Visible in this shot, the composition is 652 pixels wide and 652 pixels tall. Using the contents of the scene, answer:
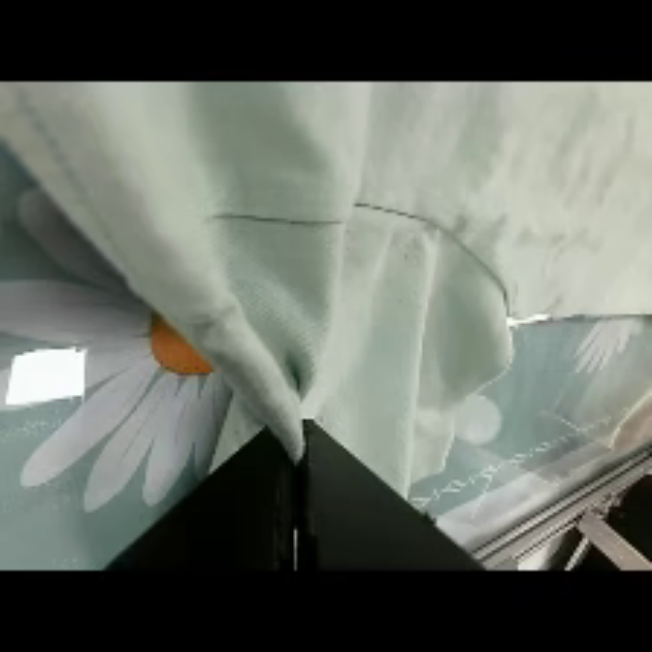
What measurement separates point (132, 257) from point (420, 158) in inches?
4.05

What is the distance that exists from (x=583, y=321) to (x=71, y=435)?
0.296 meters

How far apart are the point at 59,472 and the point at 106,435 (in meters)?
0.014

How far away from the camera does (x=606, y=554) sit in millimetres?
546

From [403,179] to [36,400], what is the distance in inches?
4.87

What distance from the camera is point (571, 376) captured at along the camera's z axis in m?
0.412

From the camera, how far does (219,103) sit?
15.8cm

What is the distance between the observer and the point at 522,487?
1.474 feet

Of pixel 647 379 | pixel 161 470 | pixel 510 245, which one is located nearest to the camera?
pixel 161 470

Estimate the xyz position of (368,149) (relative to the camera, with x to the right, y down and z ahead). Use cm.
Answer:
(1.8, -5.2, 19.6)

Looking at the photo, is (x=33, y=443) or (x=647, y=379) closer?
(x=33, y=443)

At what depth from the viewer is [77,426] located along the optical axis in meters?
0.172

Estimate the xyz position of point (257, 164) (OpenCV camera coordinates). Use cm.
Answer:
(-1.1, -4.2, 17.0)

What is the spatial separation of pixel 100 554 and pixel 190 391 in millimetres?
55

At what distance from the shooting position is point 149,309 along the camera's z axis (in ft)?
0.551

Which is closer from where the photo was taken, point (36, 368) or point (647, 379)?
point (36, 368)

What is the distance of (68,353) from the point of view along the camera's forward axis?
0.522 ft

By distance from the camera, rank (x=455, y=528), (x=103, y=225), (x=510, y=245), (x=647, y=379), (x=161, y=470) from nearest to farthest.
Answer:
1. (x=103, y=225)
2. (x=161, y=470)
3. (x=510, y=245)
4. (x=455, y=528)
5. (x=647, y=379)

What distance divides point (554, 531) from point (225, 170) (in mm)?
465

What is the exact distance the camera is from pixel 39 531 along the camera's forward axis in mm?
180

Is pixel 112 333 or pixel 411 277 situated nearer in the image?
pixel 112 333

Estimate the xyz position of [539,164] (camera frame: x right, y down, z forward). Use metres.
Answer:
(0.088, -0.064, 0.261)

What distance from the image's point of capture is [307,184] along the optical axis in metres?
0.175
